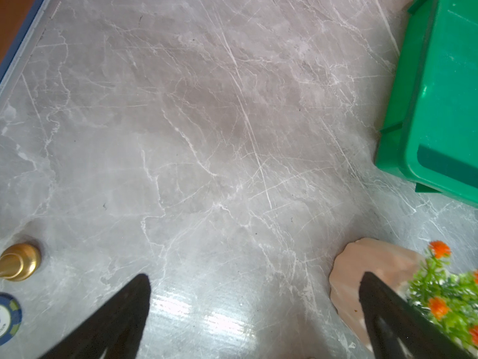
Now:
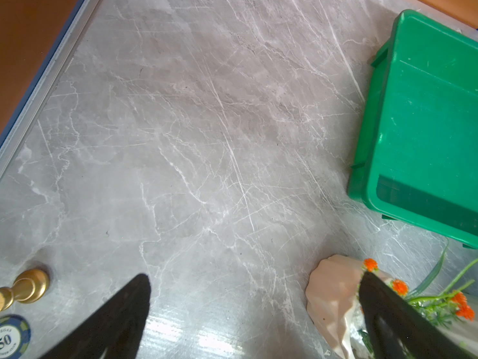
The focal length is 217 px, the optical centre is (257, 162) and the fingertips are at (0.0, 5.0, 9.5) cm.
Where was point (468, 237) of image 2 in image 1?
out of view
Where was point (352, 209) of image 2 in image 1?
[385, 187]
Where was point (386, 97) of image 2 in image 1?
[431, 42]
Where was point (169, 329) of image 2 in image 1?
[175, 314]
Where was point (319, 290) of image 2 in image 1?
[346, 277]
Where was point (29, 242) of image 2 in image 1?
[17, 214]
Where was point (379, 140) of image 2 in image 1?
[423, 94]
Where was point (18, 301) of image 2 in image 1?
[5, 278]
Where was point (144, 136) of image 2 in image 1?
[145, 96]
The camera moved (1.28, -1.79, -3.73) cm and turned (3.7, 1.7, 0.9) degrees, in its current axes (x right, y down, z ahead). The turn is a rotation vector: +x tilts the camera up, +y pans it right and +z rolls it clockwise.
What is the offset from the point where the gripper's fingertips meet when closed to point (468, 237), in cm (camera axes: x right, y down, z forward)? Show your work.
Same point in image 1: out of view, so can't triangulate
Depth ≈ 23.5 cm
Right of the camera ≈ 22.9 cm
Down from the camera ≈ 7.6 cm
Offset = (right, down, depth) − fingertips = (22.9, 7.6, 23.5) − (0.0, 5.0, 9.5) = (22.9, 2.6, 14.0) cm
Is that point where the fingertips would close? no
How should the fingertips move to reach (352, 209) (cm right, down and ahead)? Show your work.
Same point in image 1: (385, 187)
Lens distortion: small
Without the rotation = (385, 187) rotated by (-3.7, -1.7, -0.9) degrees = (378, 199)
Disparity in x = 378 − 352 = 26 px
Pixels from centre = 378 − 257 = 121 px
Depth = (focal length × move right − pixels from centre × move ahead) ÷ disparity = (217 × 1.28 − 121 × (-3.73)) ÷ 26 = (277.76 − (-451.33)) ÷ 26 = 729.09 ÷ 26 = 28.0 cm
Right of the camera ≈ 12.4 cm
Down from the camera ≈ 5.7 cm
Offset = (right, down, depth) − fingertips = (12.4, 5.7, 28.0) − (0.0, 5.0, 9.5) = (12.4, 0.7, 18.5) cm
Is that point where the fingertips would close? no
